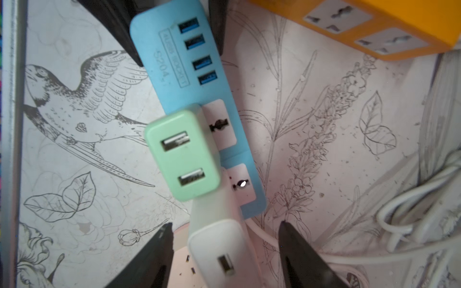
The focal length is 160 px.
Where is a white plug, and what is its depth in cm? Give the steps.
Pixel: (221, 249)
Opposite edges: (188, 246), (245, 226)
Span in pixels = sqrt((245 - 188)^2 + (246 - 226)^2) = 60 px
Physical span: about 2.7 cm
Depth = focal length * physical span / span in pixels = 160 * 2.7 / 60 = 7.2 cm
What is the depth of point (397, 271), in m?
0.225
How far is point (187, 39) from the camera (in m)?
0.101
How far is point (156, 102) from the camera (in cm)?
14.1
